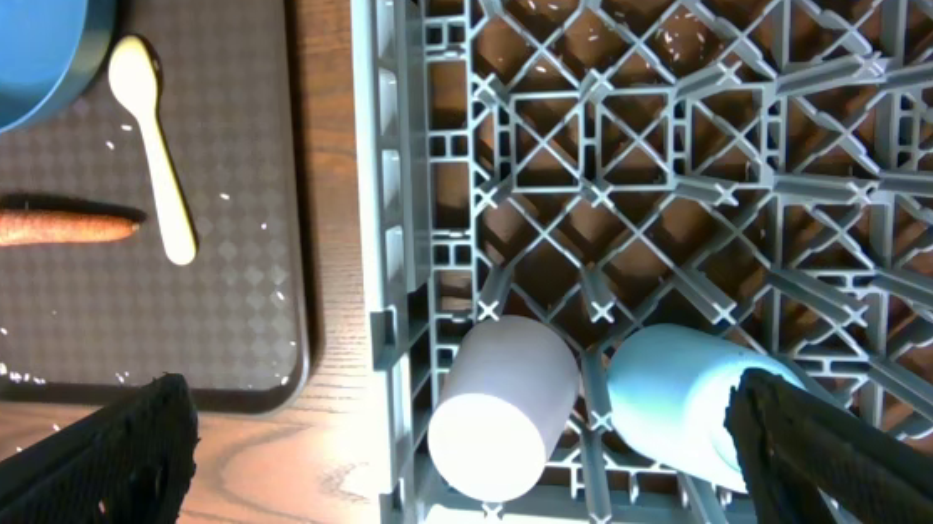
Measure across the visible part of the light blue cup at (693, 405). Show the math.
True size ≈ 6.4 cm
Edges: (670, 466), (719, 338)
Size in the image = sqrt((719 - 670)^2 + (466 - 338)^2) = 137 px
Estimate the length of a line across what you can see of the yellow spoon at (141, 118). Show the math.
True size ≈ 15.8 cm
Edges: (123, 38), (176, 263)
Size in the image = sqrt((176 - 123)^2 + (263 - 38)^2) = 231 px
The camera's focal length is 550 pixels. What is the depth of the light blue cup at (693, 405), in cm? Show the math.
Depth = focal length * true size / size in the image = 550 * 6.4 / 137 = 25.7 cm
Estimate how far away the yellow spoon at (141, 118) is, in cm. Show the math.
Depth = focal length * true size / size in the image = 550 * 15.8 / 231 = 37.6 cm
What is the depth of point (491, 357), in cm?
28.6
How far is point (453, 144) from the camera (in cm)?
33.4
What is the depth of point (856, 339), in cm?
30.8
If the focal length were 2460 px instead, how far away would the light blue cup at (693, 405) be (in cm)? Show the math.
Depth = focal length * true size / size in the image = 2460 * 6.4 / 137 = 114.9 cm
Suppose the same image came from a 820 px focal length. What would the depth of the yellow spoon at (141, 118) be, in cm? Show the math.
Depth = focal length * true size / size in the image = 820 * 15.8 / 231 = 56.1 cm
